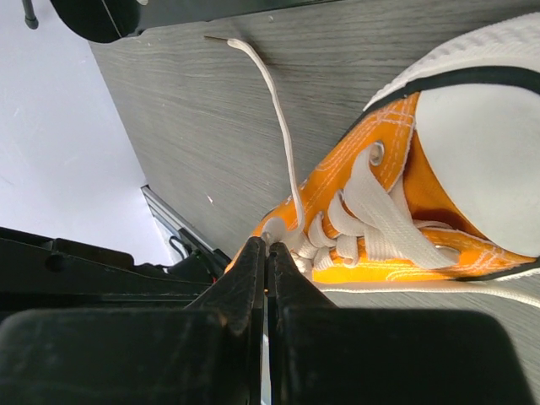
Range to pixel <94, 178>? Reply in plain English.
Its depth is about 757 mm.

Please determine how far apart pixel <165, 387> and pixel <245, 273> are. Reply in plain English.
I get 69 mm.

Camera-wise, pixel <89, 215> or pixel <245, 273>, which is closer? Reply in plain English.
The closer one is pixel <245, 273>.

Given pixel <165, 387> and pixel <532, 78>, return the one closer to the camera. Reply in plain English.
Looks like pixel <165, 387>.

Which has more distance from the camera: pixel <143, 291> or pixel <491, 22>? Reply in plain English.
The more distant is pixel <143, 291>.

